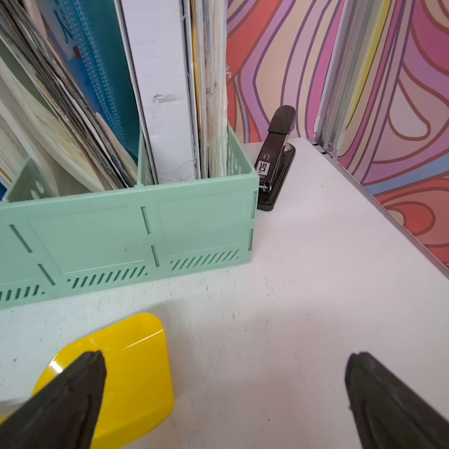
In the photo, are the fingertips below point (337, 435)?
no
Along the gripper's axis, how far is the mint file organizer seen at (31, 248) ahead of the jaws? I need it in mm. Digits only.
93
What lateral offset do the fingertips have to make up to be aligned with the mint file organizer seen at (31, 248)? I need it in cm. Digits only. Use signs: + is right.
-14.7
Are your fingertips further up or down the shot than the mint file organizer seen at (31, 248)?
down
